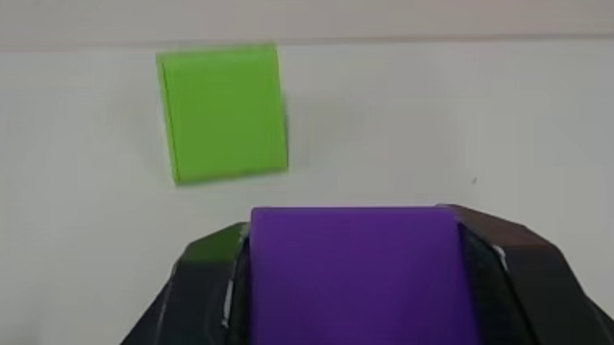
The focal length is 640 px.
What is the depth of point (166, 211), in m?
0.154
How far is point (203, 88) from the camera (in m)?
0.154
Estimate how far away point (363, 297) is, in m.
0.078
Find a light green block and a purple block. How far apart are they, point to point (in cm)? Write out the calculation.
Light green block: at (224, 107), depth ≈ 15.6 cm
Purple block: at (360, 324), depth ≈ 7.6 cm
Offset across the image ≈ 4.3 cm
Depth offset = 15.6 - 7.6 = 8.0 cm
Total distance = sqrt(offset across the image^2 + depth offset^2) = sqrt(4.3^2 + 8.0^2) = 9.1 cm
